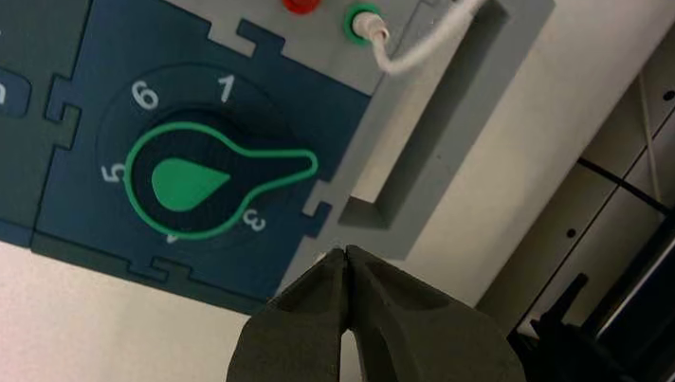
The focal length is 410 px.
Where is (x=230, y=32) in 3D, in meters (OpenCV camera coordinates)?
(-0.037, -0.054, 0.140)

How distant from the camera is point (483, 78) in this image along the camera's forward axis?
15.9 centimetres

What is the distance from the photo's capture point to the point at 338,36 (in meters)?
0.145

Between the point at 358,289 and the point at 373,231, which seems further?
the point at 373,231

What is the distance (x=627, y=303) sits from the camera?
312 mm

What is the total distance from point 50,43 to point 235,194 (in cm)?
7.9

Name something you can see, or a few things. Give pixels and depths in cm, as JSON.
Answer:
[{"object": "knob", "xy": [193, 179], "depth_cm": 13.5}]

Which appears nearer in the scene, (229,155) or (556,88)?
(229,155)

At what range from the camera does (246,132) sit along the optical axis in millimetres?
151

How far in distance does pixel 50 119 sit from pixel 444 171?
15.0 centimetres

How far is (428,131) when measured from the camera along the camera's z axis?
176 mm

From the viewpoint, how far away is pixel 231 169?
5.38 inches

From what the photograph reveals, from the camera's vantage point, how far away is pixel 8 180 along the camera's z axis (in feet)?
0.477

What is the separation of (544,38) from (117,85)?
233mm

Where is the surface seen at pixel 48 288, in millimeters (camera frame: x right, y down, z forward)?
(-190, 64, 259)

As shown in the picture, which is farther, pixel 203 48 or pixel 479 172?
pixel 479 172

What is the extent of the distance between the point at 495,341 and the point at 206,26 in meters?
0.127

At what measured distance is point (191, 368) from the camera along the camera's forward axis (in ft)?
0.984
